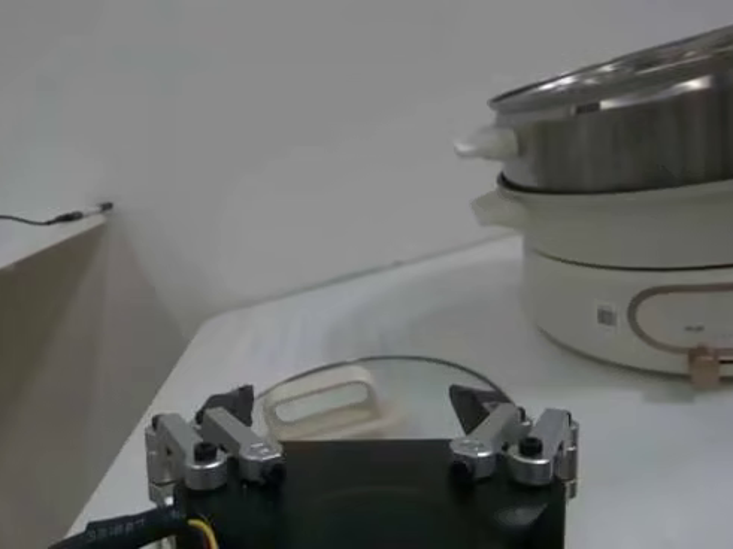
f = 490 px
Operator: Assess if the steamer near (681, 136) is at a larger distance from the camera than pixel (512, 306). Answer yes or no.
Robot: no
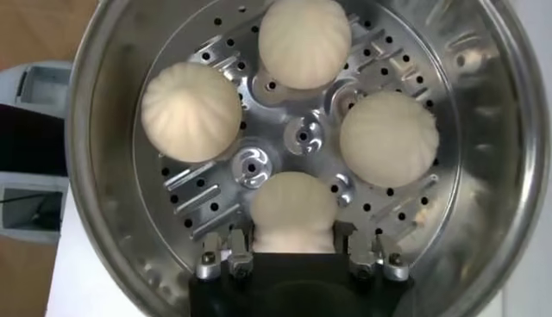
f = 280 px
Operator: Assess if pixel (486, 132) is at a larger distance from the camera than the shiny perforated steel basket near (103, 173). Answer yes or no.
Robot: yes
